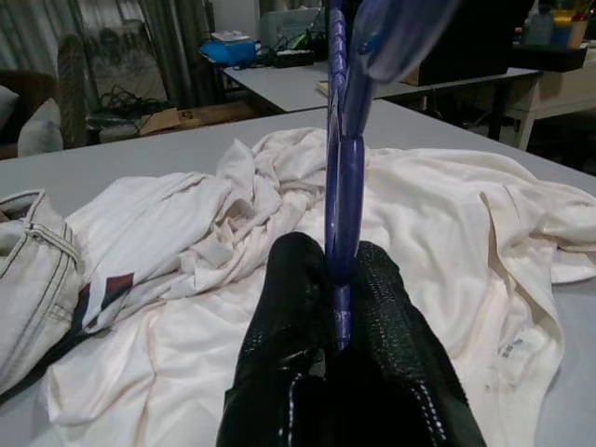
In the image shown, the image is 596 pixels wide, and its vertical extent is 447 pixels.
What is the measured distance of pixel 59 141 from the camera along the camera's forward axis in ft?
3.894

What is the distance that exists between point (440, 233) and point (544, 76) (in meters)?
0.933

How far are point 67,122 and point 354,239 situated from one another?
55.77 inches

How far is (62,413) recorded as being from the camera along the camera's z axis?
8.36 inches

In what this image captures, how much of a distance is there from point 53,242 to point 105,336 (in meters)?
0.085

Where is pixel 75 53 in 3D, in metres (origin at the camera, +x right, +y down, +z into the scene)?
(-0.702, -0.528, 1.169)

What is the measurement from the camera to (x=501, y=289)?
10.87 inches

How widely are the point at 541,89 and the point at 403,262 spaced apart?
968mm

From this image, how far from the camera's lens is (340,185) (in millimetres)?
74

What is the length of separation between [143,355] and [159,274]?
6.7 centimetres

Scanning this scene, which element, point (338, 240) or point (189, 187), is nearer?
point (338, 240)

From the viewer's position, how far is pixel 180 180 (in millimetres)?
395

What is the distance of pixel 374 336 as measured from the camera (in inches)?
2.49

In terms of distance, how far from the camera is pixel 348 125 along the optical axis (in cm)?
6.9

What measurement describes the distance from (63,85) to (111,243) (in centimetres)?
115.8

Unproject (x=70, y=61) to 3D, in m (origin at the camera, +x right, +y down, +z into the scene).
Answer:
(-0.719, -0.501, 1.168)

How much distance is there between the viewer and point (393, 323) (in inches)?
2.54

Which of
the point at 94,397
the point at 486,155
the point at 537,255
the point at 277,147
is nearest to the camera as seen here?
the point at 94,397

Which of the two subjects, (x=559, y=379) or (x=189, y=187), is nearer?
(x=559, y=379)

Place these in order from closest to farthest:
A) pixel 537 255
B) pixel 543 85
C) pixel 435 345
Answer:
1. pixel 435 345
2. pixel 537 255
3. pixel 543 85

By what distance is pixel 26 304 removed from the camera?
0.245 metres

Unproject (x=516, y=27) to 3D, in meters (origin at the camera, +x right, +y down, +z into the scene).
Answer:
(0.530, -0.476, 0.915)

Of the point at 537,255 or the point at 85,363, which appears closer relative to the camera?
the point at 85,363
